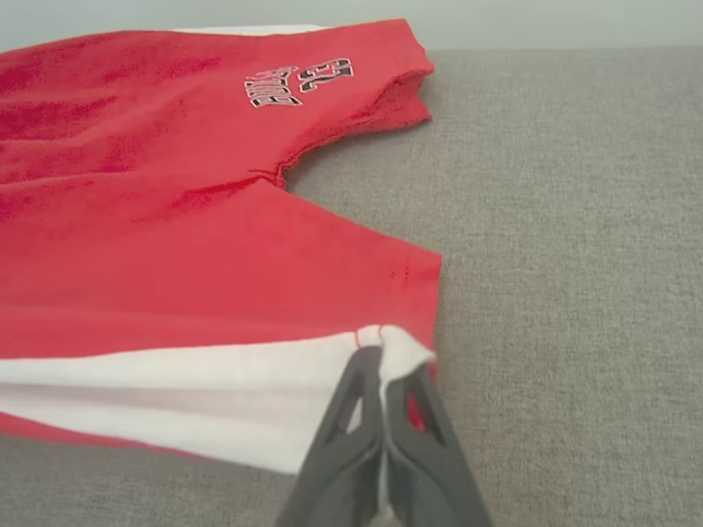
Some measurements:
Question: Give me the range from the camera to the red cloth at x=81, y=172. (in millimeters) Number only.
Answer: 299

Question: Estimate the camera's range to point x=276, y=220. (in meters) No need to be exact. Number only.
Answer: 0.25

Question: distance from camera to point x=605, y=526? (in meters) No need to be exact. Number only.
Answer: 0.15

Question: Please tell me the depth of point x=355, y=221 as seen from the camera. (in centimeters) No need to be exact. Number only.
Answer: 25

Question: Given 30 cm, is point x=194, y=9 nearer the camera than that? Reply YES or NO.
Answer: NO

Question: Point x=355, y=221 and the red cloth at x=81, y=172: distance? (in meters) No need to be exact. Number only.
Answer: 0.15

